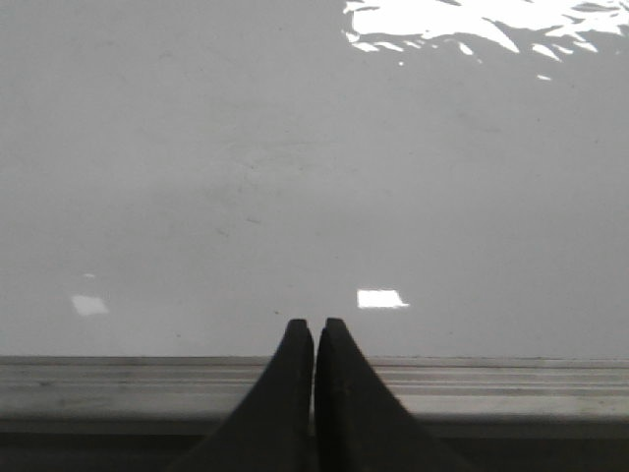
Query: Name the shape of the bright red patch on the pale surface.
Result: The bright patch is white, roughly rectangular.
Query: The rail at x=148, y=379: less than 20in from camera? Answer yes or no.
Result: yes
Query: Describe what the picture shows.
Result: A pale, glossy flat surface with bright reflections fills most of the view, with a grey metallic-looking strip along its lower edge and dark gripper tips at the bottom center.
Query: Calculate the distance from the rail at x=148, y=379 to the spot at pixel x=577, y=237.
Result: 6.5in
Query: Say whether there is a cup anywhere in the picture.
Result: No, there is no cup in view.
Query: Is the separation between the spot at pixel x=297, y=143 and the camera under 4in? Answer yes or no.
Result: no
